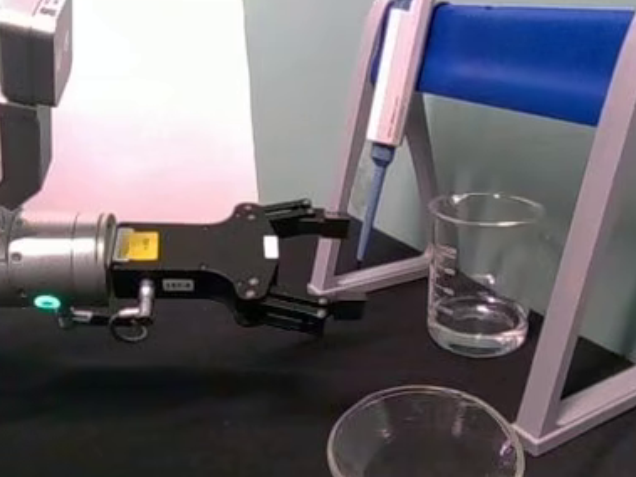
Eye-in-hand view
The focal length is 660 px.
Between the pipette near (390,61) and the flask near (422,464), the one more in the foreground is the flask.
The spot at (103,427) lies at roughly 0.458 m from the camera.
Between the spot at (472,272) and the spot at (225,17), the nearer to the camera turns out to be the spot at (472,272).
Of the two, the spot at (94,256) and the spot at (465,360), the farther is the spot at (465,360).
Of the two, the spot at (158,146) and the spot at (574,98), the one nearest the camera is the spot at (574,98).
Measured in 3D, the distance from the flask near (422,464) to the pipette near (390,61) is 0.414 m.
